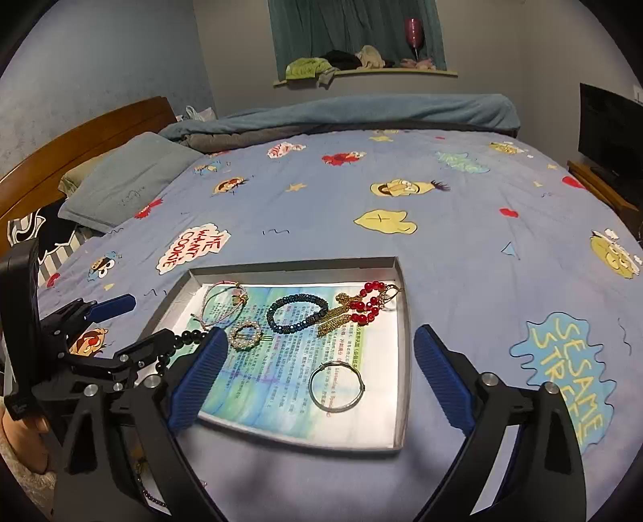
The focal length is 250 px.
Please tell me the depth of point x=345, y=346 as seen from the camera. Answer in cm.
22.3 centimeters.
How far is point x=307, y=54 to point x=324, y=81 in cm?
56.6 centimeters.
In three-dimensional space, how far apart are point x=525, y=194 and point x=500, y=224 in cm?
17.2 centimeters.
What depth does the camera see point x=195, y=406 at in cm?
7.1 centimeters.
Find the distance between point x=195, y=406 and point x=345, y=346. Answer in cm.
16.9 centimeters.
